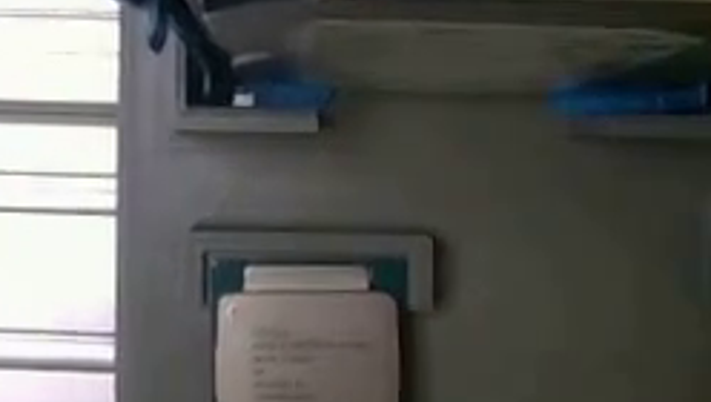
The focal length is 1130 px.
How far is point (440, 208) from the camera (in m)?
0.272
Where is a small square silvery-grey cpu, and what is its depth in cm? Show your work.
Pixel: (308, 360)
Edges: (216, 374), (399, 374)
Size in pixels = 399 − 216 = 183 px
Actual size ≈ 4.2 cm
Depth = focal length × actual size / size in pixels = 1130 × 4.2 / 183 = 25.9 cm
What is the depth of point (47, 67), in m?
0.281
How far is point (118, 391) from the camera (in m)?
0.277
